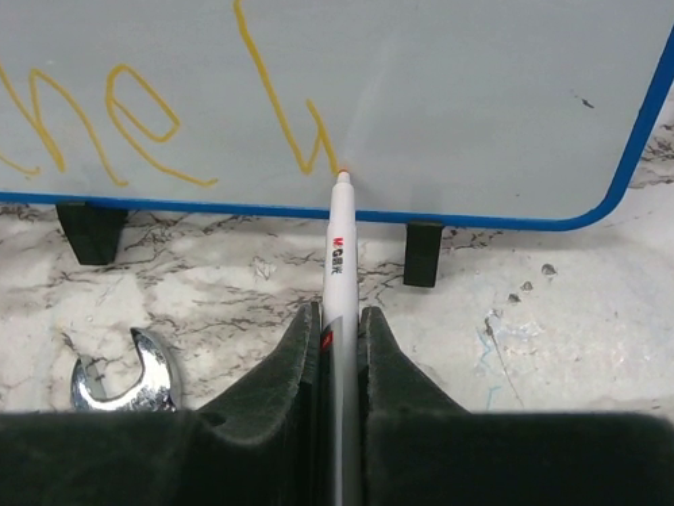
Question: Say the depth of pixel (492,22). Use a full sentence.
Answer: Relative to the camera, pixel (492,22) sits at a depth of 14.5 cm.

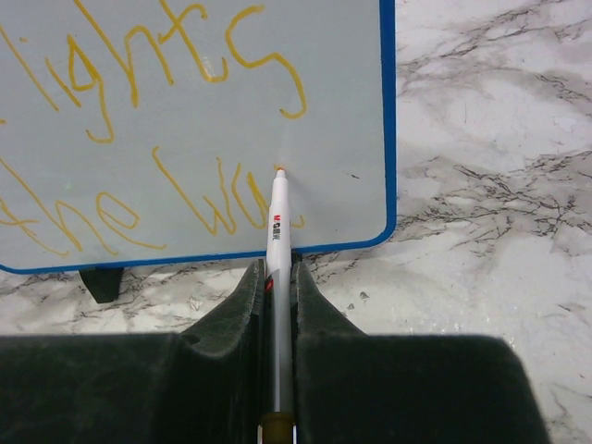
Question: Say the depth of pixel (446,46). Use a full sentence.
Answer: Relative to the camera, pixel (446,46) sits at a depth of 30.7 cm.

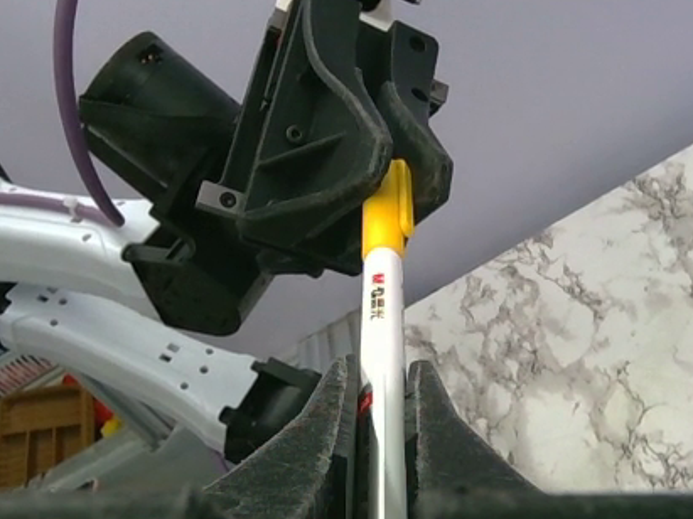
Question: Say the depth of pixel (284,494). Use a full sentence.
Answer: Relative to the camera, pixel (284,494) sits at a depth of 7.7 cm.

